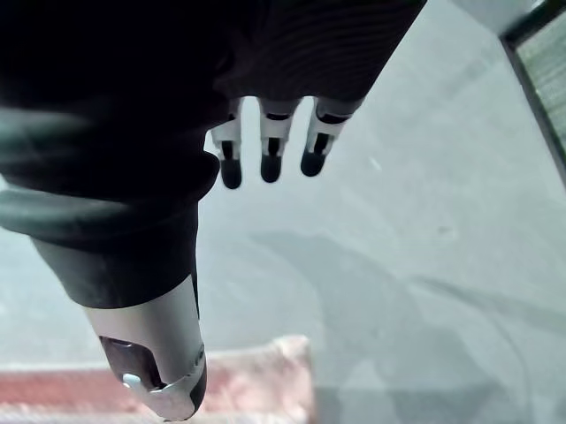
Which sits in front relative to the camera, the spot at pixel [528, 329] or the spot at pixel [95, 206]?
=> the spot at pixel [95, 206]
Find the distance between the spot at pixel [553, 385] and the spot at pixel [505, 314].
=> 0.110 metres
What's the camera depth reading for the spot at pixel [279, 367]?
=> 0.211 metres
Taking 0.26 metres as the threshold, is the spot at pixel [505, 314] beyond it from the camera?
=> yep
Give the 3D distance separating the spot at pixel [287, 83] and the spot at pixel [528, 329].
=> 0.443 metres
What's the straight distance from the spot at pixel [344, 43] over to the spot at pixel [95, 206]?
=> 0.067 metres
